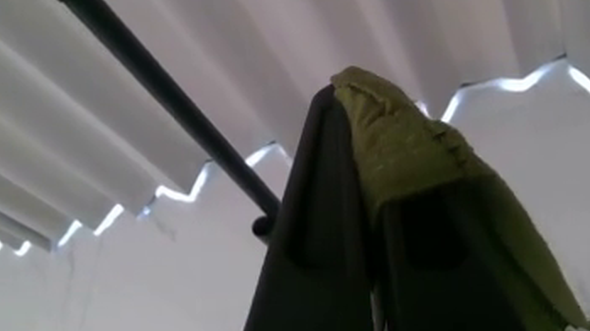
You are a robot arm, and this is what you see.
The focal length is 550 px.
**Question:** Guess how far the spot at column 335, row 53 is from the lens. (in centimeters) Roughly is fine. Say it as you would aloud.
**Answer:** one hundred thirty-two centimetres

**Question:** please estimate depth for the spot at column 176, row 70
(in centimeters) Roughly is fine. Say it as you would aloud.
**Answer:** one hundred thirty-five centimetres

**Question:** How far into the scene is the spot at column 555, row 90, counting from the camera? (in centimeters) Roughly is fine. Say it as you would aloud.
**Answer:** one hundred thirty-seven centimetres

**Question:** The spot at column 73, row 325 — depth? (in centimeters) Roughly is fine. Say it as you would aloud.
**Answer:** one hundred sixty-eight centimetres

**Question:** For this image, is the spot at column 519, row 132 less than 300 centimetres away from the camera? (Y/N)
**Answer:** Y

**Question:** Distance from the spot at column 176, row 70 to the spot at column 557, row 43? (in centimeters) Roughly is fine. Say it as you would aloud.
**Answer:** ninety-five centimetres

